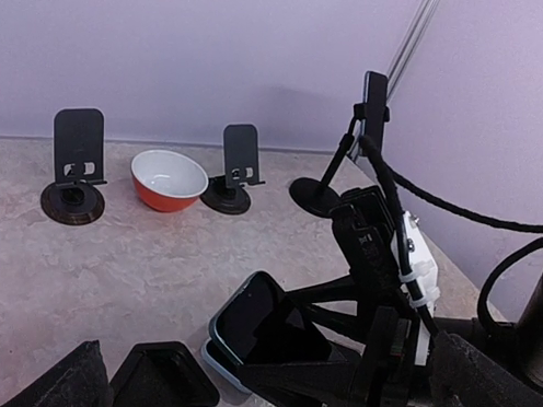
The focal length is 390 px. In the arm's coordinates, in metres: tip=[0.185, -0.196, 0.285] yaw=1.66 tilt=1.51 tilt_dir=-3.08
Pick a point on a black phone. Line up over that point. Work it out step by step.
Black phone: pixel (260, 326)
Going straight down, the gripper lands: below the image
Error right in the image ≈ 0.040 m
Error up in the image ≈ 0.102 m
Image right, in the arm's axes = (cos(yaw), sin(yaw)) = (cos(1.66), sin(1.66)) = (-0.089, 0.996)
Image up, in the arm's axes = (-sin(yaw), cos(yaw)) = (-0.996, -0.089)
Move = error right × image right + error up × image up = 0.040 × (-0.089, 0.996) + 0.102 × (-0.996, -0.089) = (-0.105, 0.031) m
New position = tip + move = (0.185, -0.196) + (-0.105, 0.031) = (0.080, -0.165) m
Length of the move = √((-0.105)² + 0.031²) = 0.109 m
Already lined up (within 0.02 m)? 0.109 ≥ 0.02, so no
